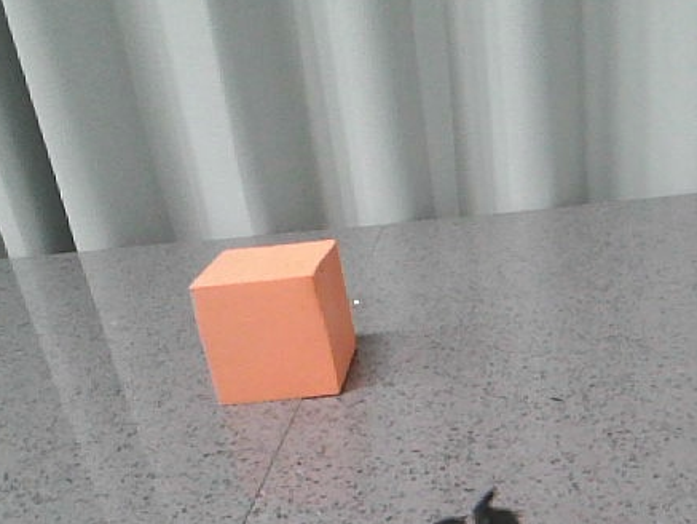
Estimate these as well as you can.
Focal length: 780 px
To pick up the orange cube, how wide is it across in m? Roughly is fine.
0.08

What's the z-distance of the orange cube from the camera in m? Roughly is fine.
0.37

